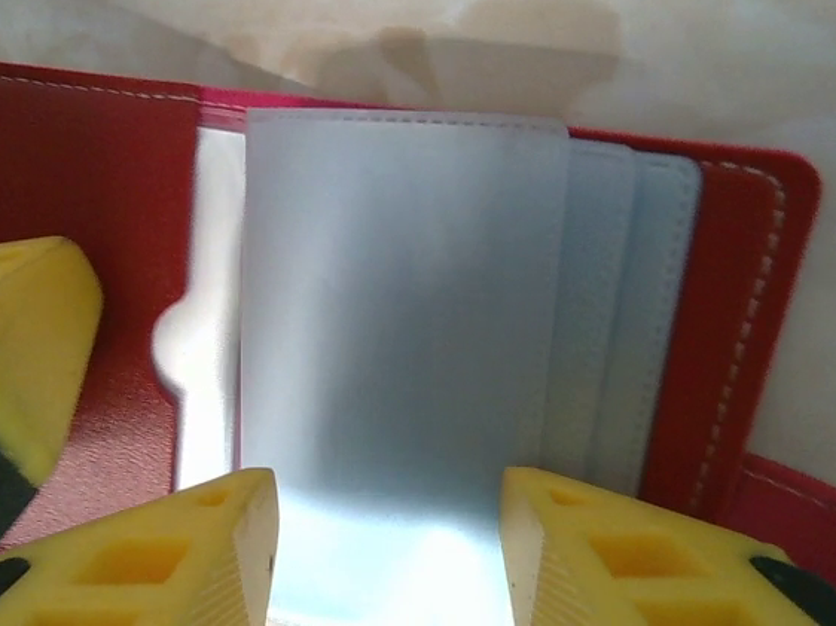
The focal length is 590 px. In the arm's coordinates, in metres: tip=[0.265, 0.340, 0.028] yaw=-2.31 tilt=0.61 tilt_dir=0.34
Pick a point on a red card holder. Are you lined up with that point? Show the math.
Red card holder: at (23, 150)
Going straight down, the gripper lands at: (404, 482)
Offset right in the picture ≈ -0.076 m
Offset up in the picture ≈ 0.055 m
Picture right, in the arm's axes = (cos(yaw), sin(yaw)) = (cos(-2.31), sin(-2.31)) = (-0.674, -0.739)
Picture up, in the arm's axes = (-sin(yaw), cos(yaw)) = (0.739, -0.674)
Move = offset right × picture right + offset up × picture up = -0.076 × (-0.674, -0.739) + 0.055 × (0.739, -0.674) = (0.092, 0.019) m
Goal = tip + move = (0.265, 0.340) + (0.092, 0.019) = (0.357, 0.359) m
Distance to move = √(0.092² + 0.019²) = 0.094 m
Lined up (within 0.02 m)? 0.094 ≥ 0.02, so no
